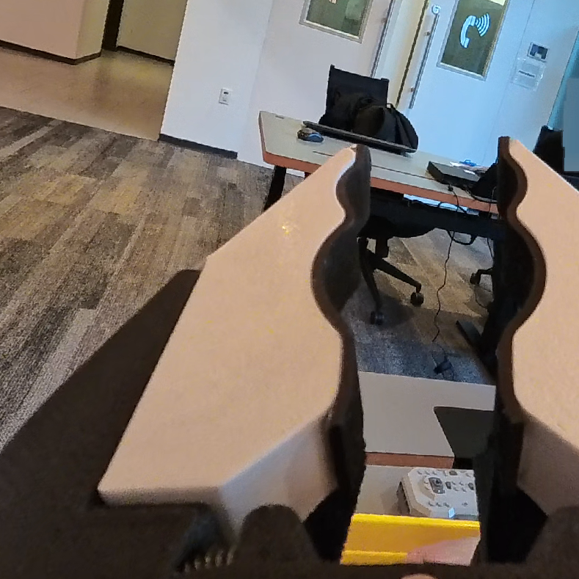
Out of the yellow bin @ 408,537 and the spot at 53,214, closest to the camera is the yellow bin @ 408,537.
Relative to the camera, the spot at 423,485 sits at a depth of 0.6 m.
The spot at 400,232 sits 2.6 m from the camera.
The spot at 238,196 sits 3.9 m from the camera.
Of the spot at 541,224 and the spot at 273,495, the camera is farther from the spot at 541,224.
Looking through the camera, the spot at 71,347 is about 2.1 m away.
